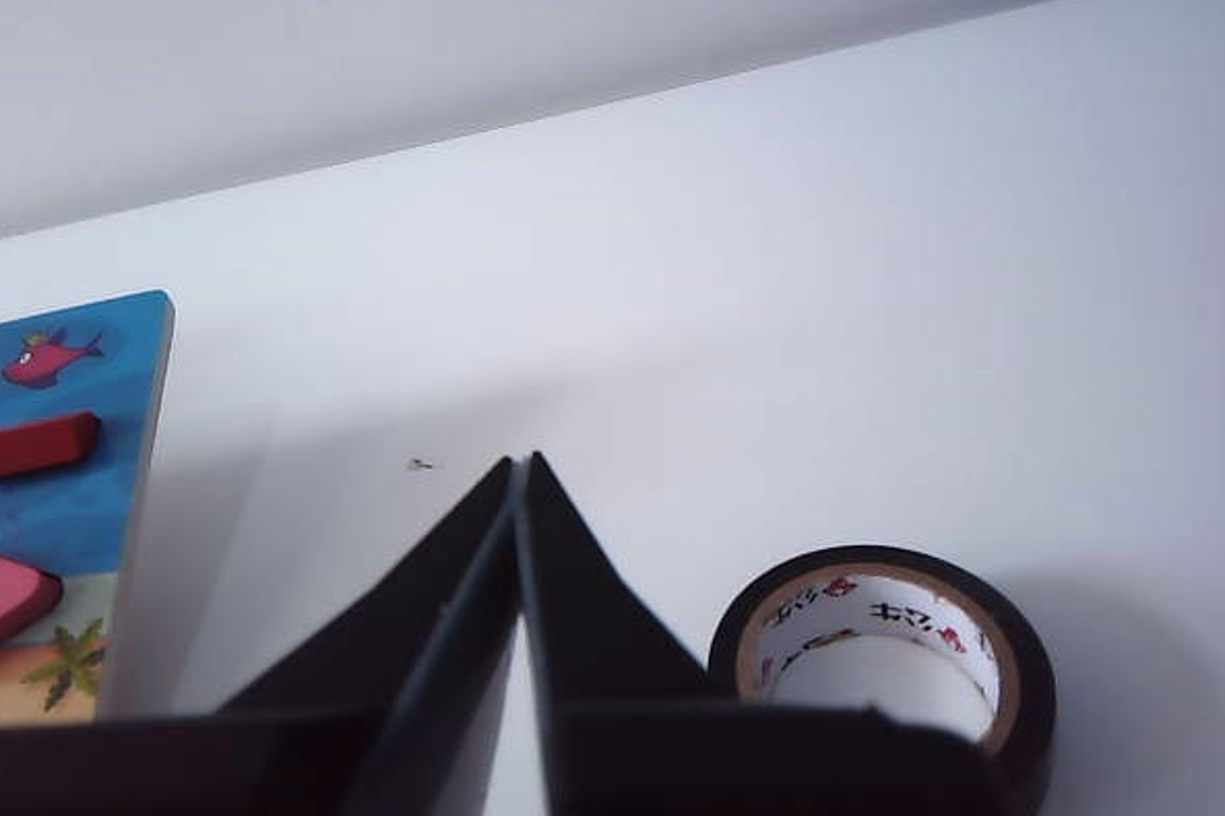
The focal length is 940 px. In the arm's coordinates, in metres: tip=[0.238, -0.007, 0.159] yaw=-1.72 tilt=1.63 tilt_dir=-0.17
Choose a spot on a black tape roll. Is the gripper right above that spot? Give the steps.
Black tape roll: at (885, 662)
Spot straight below the gripper: (488, 682)
Gap right in the picture ~ 0.059 m
Gap up in the picture ~ 0.085 m
Picture right, in the arm's axes = (cos(yaw), sin(yaw)) = (cos(-1.72), sin(-1.72)) = (-0.149, -0.989)
Picture up, in the arm's axes = (-sin(yaw), cos(yaw)) = (0.989, -0.149)
Move = gap right * picture right + gap up * picture up = 0.059 * (-0.149, -0.989) + 0.085 * (0.989, -0.149) = (0.075, -0.071) m
Goal = tip + move = (0.238, -0.007) + (0.075, -0.071) = (0.313, -0.078) m
Distance to move = sqrt(0.075**2 + (-0.071)**2) = 0.103 m
Lined up (within 0.02 m)? 0.103 >= 0.02, so no
